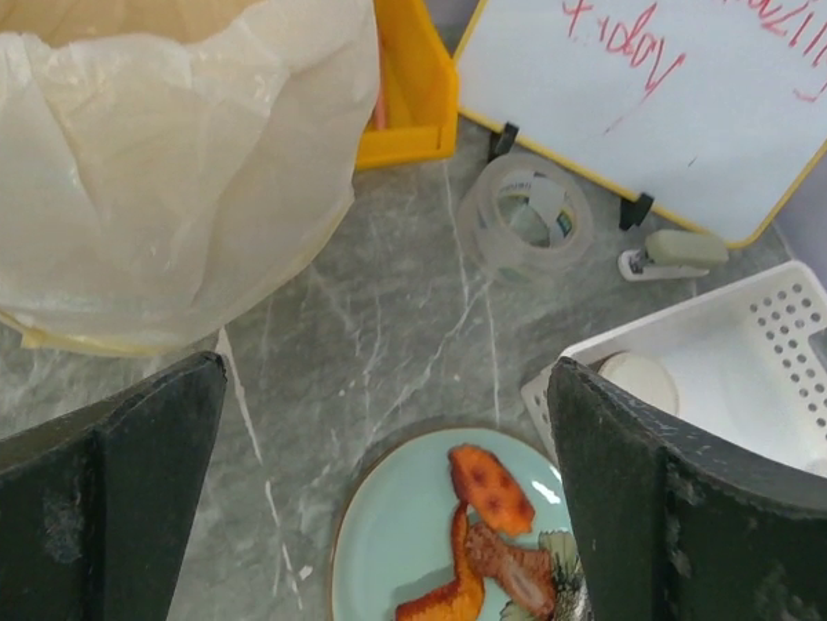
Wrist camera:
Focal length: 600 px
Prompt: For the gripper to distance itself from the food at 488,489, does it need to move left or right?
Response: Left

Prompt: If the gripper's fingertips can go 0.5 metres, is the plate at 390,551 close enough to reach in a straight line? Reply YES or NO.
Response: YES

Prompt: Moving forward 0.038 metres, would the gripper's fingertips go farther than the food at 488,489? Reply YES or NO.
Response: NO

